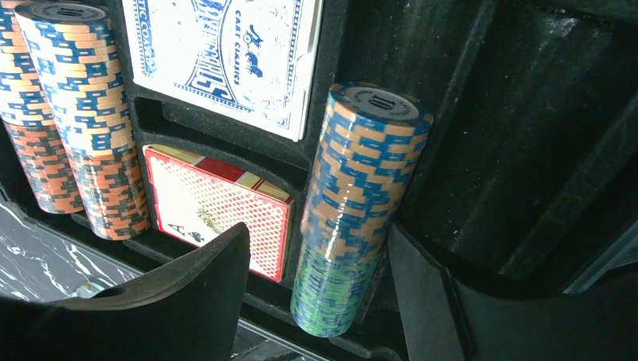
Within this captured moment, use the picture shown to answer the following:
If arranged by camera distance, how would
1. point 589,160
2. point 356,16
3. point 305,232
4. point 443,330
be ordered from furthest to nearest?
point 305,232 → point 356,16 → point 589,160 → point 443,330

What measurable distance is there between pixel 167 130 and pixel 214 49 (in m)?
0.07

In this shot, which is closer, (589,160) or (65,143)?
(589,160)

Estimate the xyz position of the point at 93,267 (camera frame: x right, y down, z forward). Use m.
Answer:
(-0.247, 0.095, 0.373)

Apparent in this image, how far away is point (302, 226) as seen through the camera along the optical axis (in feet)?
0.51

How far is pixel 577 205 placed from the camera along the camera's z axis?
0.358 ft

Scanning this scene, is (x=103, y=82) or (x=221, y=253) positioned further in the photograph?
(x=103, y=82)

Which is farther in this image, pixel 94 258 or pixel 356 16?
pixel 94 258

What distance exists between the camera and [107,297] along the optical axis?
0.07 m

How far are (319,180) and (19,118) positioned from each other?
0.580ft

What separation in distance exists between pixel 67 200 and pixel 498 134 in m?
0.26

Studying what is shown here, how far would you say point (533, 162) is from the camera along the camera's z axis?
0.417 ft

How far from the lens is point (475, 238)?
0.16 meters

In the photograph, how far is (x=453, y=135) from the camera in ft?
0.45

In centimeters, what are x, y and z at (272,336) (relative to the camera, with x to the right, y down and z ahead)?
(-2.8, 9.3, 20.3)

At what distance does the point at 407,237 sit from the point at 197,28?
117 millimetres

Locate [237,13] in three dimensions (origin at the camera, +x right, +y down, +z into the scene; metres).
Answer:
(-0.031, -0.063, 0.129)

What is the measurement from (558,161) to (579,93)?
0.02 metres

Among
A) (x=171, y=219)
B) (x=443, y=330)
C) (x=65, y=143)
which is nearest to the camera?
(x=443, y=330)

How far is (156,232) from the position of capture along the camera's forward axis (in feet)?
0.76

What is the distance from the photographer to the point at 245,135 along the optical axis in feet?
0.60

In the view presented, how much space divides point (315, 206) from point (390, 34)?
0.07 m

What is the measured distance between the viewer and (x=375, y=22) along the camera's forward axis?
0.12 m
